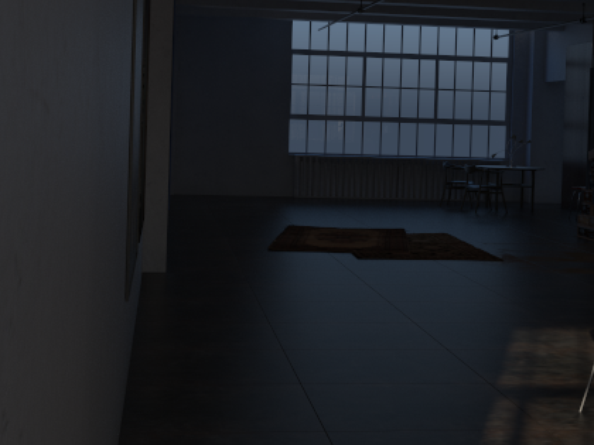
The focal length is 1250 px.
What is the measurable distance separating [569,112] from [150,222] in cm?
1340

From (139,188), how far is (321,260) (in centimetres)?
544

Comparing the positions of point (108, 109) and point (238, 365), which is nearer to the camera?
point (108, 109)

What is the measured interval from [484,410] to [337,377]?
1.08m

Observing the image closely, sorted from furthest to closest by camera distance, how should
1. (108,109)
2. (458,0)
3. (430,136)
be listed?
1. (430,136)
2. (458,0)
3. (108,109)

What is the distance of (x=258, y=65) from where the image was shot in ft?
82.7

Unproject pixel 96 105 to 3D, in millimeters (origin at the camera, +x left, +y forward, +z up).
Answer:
(491, 3110, 290)

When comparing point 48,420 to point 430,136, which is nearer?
point 48,420

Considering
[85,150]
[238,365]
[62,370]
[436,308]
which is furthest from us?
[436,308]

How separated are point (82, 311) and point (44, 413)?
886 millimetres

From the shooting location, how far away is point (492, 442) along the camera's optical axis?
234 inches

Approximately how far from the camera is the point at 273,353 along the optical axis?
26.6 ft

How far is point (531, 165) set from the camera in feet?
83.8

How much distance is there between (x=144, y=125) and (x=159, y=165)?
4.89 feet

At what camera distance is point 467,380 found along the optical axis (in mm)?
7378

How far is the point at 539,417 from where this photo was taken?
6475 mm

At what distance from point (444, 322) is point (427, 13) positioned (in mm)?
13180

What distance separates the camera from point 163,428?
6.12 meters

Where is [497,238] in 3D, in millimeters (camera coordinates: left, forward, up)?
(-2741, 17046, -214)

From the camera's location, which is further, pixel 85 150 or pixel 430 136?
pixel 430 136

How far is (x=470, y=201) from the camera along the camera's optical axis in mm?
23473

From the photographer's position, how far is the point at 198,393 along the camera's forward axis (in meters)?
6.91

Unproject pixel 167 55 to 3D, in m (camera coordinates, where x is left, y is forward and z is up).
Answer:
(1.25, 12.15, 1.62)
